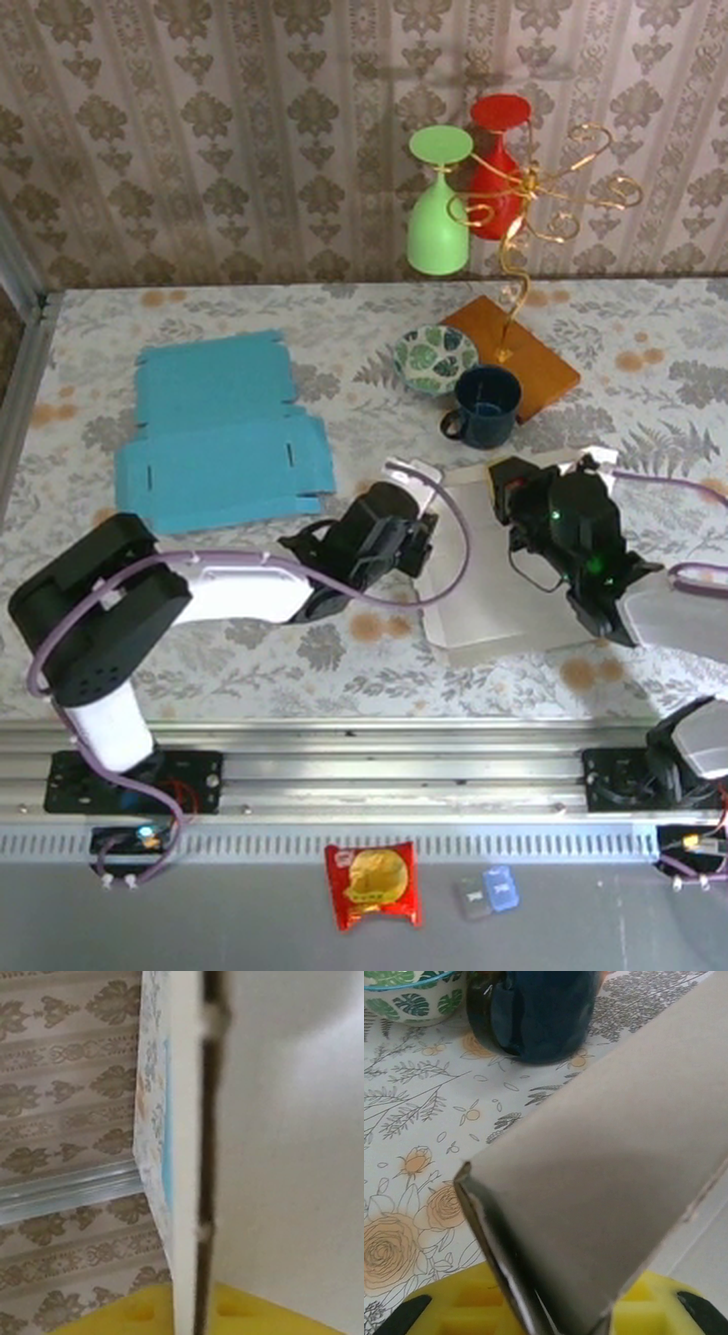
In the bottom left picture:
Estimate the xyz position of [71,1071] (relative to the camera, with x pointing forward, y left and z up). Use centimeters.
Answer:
(71.0, 13.8, 10.2)

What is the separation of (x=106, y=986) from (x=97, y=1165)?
36.7 cm

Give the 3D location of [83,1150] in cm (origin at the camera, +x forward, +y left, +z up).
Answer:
(86.6, 14.9, 0.4)

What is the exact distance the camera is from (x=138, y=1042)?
0.70 meters

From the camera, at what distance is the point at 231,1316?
0.08 meters

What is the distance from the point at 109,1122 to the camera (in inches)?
32.59

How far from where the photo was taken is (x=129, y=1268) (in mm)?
870

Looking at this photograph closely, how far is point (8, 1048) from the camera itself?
0.64 meters

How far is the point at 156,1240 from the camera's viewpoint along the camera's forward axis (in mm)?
899

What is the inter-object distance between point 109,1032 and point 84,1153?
0.843ft

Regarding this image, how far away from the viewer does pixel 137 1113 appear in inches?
30.95

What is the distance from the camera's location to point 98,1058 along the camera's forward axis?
0.70 meters

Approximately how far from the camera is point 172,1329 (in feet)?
0.25

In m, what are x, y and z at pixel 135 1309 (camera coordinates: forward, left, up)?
(0.084, 0.007, -0.022)
